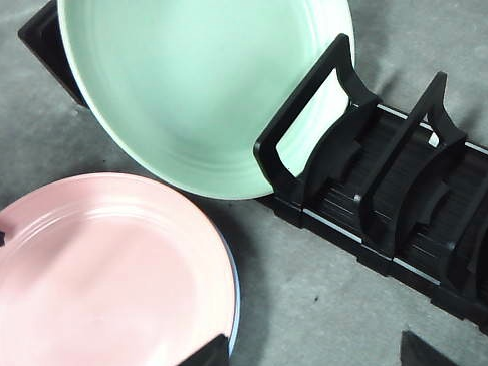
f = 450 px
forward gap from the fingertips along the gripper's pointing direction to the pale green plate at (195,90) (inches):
8.2
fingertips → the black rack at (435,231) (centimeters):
21.0
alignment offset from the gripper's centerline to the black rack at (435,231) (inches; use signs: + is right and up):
3.3, -1.4
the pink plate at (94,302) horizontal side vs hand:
left
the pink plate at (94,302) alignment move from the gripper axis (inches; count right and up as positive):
-6.1, -3.4
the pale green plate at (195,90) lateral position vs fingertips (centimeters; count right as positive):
-7.7
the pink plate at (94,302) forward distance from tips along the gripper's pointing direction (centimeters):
17.9
